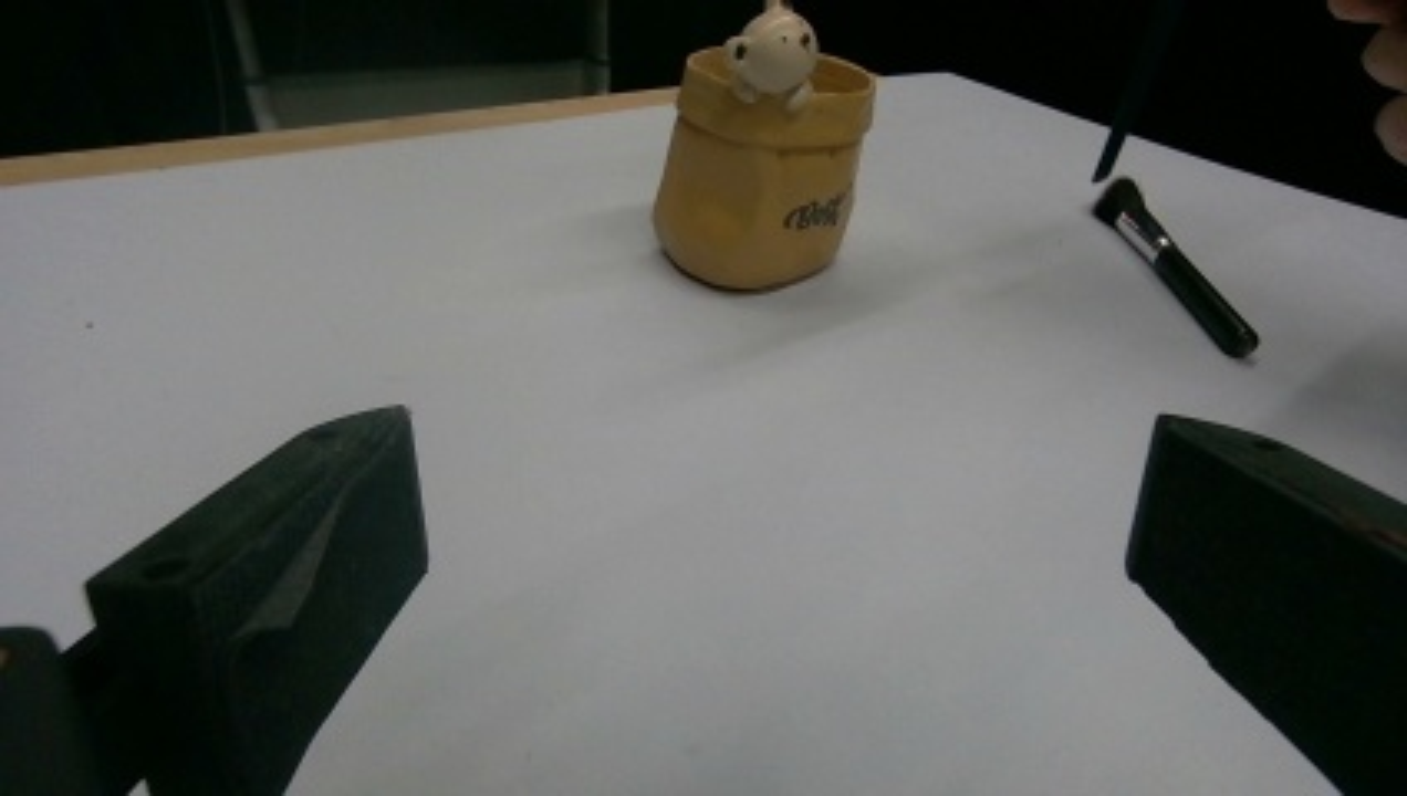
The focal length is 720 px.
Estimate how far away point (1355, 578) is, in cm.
6.5
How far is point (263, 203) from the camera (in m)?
0.320
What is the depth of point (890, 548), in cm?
19.4
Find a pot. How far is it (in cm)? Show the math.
Position in the image: (761, 164)
Edge pixels: (674, 127), (858, 170)
Size in pixels = √((858 − 674)² + (170 − 127)²) = 189 px
Actual size ≈ 7.4 cm
Depth = focal length × actual size / size in pixels = 720 × 7.4 / 189 = 28.2 cm
